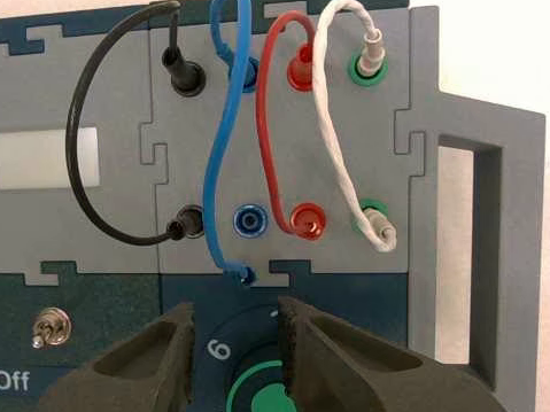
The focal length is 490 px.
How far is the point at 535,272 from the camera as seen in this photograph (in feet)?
0.638

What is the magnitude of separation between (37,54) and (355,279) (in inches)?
6.32

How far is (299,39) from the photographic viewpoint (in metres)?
0.192

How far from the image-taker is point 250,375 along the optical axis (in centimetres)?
18.2

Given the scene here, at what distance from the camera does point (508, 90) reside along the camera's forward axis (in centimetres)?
27.7

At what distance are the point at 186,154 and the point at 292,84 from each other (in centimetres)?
4.9

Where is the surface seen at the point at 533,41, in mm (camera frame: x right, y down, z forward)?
(132, -85, 275)

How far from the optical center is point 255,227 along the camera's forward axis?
19.6 centimetres

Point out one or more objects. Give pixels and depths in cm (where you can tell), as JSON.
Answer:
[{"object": "black lead", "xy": [72, 150]}, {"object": "white lead", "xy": [330, 129]}, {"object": "blue wire", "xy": [226, 138]}, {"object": "red lead", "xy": [263, 129]}, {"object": "green knob", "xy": [261, 406], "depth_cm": 18.0}]

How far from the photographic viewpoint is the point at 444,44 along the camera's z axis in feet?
0.906

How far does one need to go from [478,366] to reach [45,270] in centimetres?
18.8

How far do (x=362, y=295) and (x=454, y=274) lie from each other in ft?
0.349

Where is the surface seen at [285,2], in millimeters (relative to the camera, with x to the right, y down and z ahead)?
(3, -78, 192)

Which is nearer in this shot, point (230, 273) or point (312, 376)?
point (312, 376)

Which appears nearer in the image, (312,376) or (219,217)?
(312,376)

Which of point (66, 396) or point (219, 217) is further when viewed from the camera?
point (219, 217)

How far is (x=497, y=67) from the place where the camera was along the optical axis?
276 mm

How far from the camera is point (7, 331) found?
0.204m
